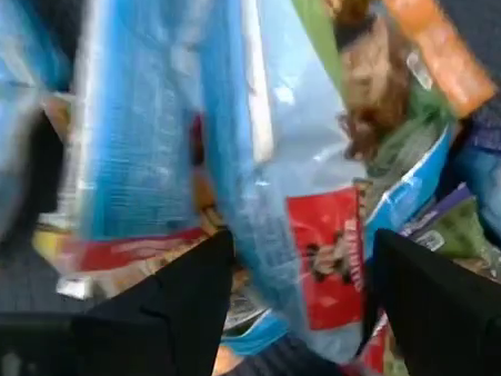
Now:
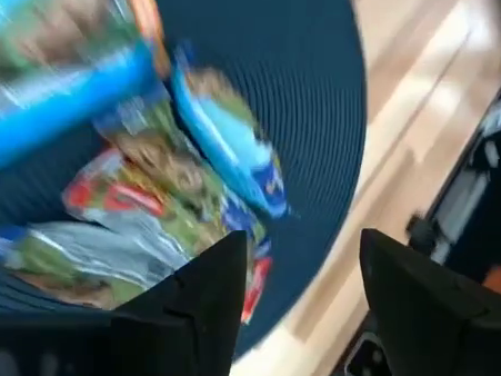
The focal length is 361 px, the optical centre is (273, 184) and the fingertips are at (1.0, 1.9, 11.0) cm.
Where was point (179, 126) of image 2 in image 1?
[491, 240]
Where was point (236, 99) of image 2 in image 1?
out of view
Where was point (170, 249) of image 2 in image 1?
out of view
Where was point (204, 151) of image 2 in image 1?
out of view
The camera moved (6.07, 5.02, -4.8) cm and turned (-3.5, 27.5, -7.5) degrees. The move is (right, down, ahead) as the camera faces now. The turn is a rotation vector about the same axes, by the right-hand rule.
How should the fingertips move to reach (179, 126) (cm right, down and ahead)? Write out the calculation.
Match in image 1: (491, 240)
Lens distortion: small
With the camera's turn undone = (491, 240) rotated by (3.5, -27.5, 7.5) degrees = (289, 225)
Disparity in x = 289 - 179 = 110 px
Pixels from centre = 289 - 273 = 16 px
Depth = (focal length · move right - pixels from centre · move ahead) / disparity = (361 · 6.07 - 16 · (-4.8)) / 110 = (2191.27 - (-76.8)) / 110 = 2268.07 / 110 = 20.6 cm
Right of the camera = (x - centre x) · depth / focal length = (179 - 273) · 20.6 / 361 = -5.4 cm
Down from the camera = (y - centre y) · depth / focal length = (126 - 184) · 20.6 / 361 = -3.3 cm
From the fingertips = (right, down, depth) - fingertips = (-5.4, -3.3, 20.6) - (1.0, 1.9, 11.0) = (-6.4, -5.2, 9.6) cm
Between the fingers? no
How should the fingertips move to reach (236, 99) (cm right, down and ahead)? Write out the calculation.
Match in image 1: out of view, so can't triangulate
Depth by eye ≈ 21.3 cm
Right of the camera = (x - centre x) · depth / focal length = (236 - 273) · 21.3 / 361 = -2.2 cm
Down from the camera = (y - centre y) · depth / focal length = (99 - 184) · 21.3 / 361 = -5.0 cm
From the fingertips = (right, down, depth) - fingertips = (-2.2, -5.0, 21.3) - (1.0, 1.9, 11.0) = (-3.2, -6.9, 10.3) cm
Between the fingers? no
